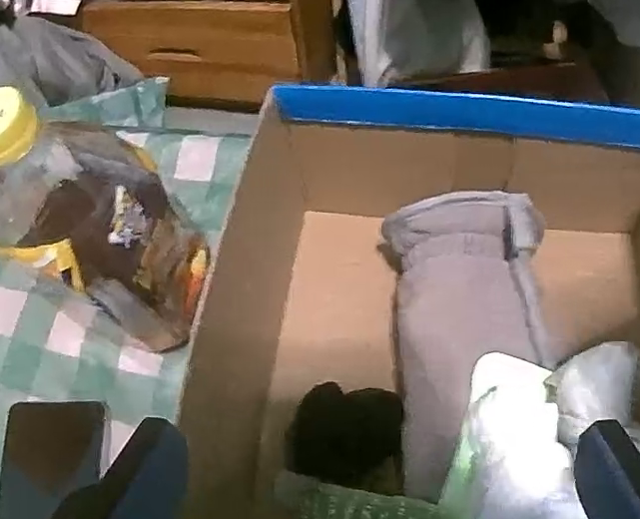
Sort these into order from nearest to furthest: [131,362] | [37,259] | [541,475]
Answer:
1. [541,475]
2. [37,259]
3. [131,362]

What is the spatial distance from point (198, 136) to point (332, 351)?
0.193 meters

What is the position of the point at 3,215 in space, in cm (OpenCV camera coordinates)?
(-14.0, -1.9, 24.5)

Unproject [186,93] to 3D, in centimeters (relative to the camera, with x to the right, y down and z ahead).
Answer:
(-21.1, -25.6, 91.2)

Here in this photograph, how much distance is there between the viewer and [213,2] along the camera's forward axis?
2.508ft

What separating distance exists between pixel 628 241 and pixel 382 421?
19.8cm

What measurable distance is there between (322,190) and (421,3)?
0.434 m

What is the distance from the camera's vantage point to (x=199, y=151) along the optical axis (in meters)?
0.425

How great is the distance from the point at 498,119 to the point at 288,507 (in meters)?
0.224

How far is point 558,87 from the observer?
0.712 m

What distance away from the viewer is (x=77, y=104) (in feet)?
1.737

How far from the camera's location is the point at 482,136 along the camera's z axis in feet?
0.991

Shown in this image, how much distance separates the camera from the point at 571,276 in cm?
34.3

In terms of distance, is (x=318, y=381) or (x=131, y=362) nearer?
(x=318, y=381)

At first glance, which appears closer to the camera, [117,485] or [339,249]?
[117,485]

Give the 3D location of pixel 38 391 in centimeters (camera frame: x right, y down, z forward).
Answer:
(-18.4, 8.4, 36.1)

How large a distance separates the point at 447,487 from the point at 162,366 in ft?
0.627

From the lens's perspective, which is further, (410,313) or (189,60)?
(189,60)

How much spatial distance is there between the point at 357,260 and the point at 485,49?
560 mm

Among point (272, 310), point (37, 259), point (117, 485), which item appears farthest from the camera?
point (272, 310)

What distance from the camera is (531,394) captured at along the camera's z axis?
272 millimetres

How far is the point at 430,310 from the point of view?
287mm

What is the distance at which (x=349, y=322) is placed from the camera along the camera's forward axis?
35.1 cm
